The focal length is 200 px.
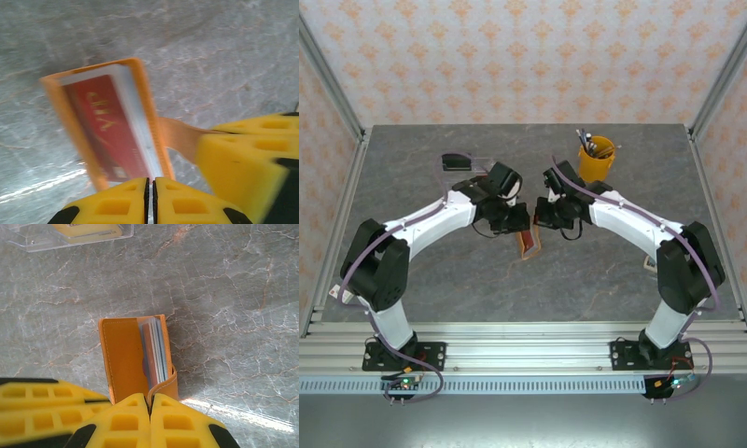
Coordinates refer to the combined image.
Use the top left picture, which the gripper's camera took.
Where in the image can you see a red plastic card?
(110,127)

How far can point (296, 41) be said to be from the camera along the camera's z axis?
0.297 m

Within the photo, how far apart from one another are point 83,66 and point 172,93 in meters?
0.092

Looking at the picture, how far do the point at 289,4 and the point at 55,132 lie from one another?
334mm

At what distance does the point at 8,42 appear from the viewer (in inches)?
5.23

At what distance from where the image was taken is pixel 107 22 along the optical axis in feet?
0.529

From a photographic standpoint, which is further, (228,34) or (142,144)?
(228,34)

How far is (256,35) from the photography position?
0.252 meters

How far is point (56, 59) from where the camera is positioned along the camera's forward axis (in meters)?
0.149

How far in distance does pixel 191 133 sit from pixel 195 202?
0.127ft

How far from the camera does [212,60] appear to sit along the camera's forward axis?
8.82 inches

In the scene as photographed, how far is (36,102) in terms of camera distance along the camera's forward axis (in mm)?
148

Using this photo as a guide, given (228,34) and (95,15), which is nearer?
(95,15)

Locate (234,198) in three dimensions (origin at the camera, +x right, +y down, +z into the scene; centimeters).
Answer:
(3.2, 3.2, 7.3)

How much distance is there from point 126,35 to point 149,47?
0.97 inches

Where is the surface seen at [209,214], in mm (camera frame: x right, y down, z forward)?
(18, 31, 60)

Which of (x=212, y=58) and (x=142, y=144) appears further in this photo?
(x=212, y=58)

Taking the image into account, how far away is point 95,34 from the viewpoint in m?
0.159
